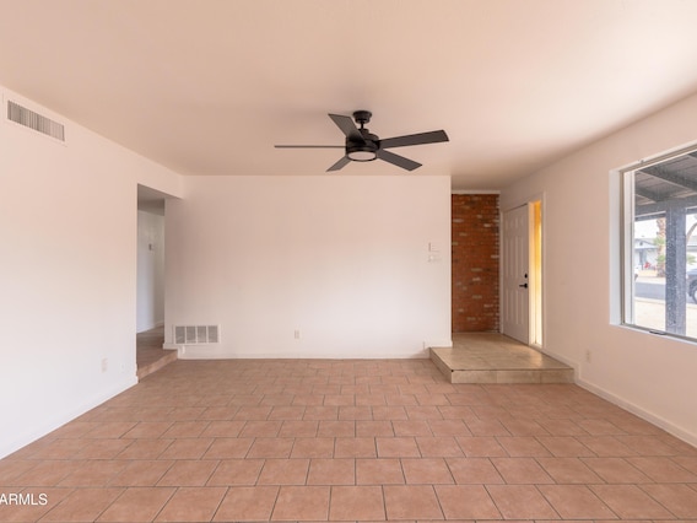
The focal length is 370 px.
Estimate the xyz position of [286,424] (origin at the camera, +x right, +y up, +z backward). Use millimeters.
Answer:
(-514, -1352, -3088)

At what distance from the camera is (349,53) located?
216 centimetres

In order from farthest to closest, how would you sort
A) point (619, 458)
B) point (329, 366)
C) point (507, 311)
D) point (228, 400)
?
1. point (507, 311)
2. point (329, 366)
3. point (228, 400)
4. point (619, 458)

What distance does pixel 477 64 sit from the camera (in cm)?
228

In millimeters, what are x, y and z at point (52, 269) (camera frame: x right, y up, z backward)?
(-2410, -65, -3047)

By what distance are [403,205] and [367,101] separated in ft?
8.46

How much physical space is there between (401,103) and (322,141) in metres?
1.09

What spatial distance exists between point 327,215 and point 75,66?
3.29 m

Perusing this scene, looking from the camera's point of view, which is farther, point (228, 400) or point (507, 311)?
point (507, 311)

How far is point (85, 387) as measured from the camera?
3.39 meters

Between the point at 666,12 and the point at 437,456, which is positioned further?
the point at 437,456

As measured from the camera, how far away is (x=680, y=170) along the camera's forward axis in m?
2.94

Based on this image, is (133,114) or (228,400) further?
(228,400)

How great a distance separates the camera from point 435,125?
328cm

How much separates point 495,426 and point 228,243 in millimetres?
3996

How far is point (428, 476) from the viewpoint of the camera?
2292 millimetres

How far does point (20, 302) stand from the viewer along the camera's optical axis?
2.75 meters

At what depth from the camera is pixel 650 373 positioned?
3054 millimetres

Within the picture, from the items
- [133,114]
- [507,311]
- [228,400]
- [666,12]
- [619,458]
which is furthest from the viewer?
[507,311]

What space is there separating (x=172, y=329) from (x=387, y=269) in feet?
10.4

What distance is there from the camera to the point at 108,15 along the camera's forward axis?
184 centimetres

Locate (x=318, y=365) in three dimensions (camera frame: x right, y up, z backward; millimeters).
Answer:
(-395, -1369, -4897)

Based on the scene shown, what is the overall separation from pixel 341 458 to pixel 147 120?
10.3ft
